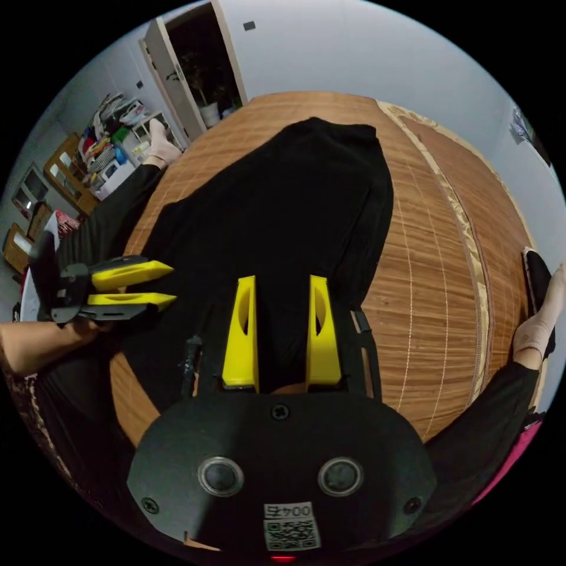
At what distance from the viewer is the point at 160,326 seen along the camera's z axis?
7.40 inches

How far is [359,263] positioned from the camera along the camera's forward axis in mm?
186

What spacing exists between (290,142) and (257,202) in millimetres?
205

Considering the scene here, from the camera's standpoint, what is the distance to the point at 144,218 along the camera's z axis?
317 millimetres

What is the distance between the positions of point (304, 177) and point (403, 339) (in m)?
0.273

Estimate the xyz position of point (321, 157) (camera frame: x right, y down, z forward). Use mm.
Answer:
(68, -240, 247)

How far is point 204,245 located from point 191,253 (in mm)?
25

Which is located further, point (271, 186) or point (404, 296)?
point (271, 186)

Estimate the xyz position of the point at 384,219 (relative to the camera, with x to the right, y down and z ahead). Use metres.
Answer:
(0.146, -0.099, 0.205)

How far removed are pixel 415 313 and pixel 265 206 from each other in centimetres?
25.0

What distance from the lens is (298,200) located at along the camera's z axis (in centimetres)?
21.7

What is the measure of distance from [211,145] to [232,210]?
16.87 inches

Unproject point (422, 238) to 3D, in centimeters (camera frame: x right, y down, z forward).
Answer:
(21.8, -7.7, 20.1)

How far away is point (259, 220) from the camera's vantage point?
215 mm

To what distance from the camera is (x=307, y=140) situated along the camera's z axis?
10.69 inches

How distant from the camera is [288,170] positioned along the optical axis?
24.3 cm

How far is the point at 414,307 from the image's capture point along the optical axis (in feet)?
0.564

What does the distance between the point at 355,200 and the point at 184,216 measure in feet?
0.916

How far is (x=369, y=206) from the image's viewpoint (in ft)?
0.675

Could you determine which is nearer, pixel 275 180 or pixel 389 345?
pixel 389 345
